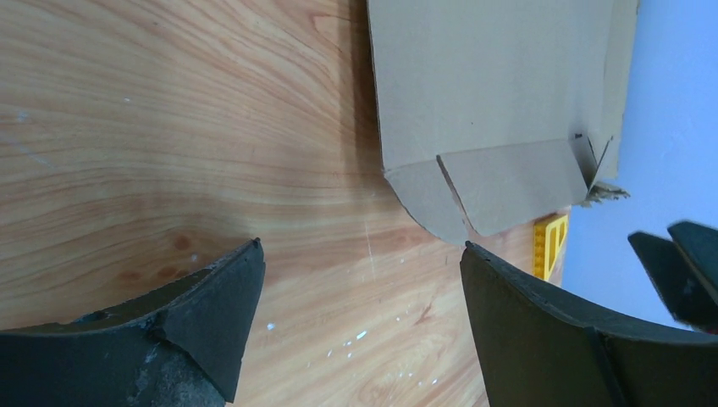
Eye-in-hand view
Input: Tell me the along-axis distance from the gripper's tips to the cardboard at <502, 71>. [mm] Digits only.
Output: 177
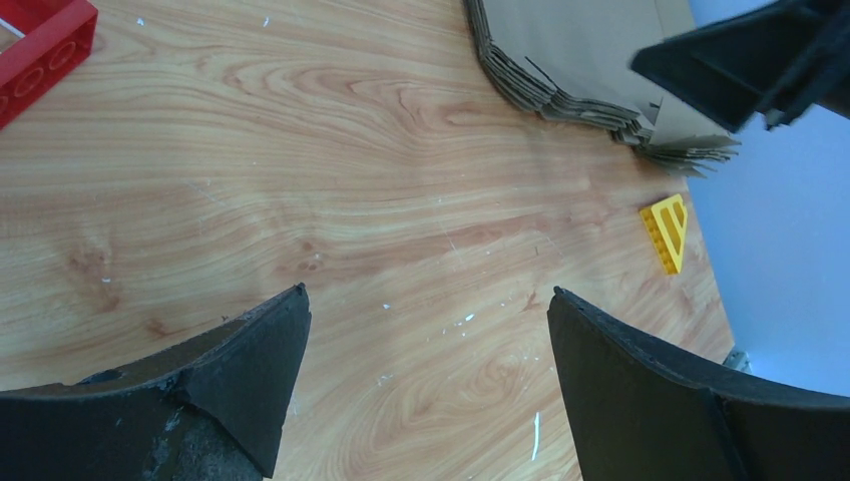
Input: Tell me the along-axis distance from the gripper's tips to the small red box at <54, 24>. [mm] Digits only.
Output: 69
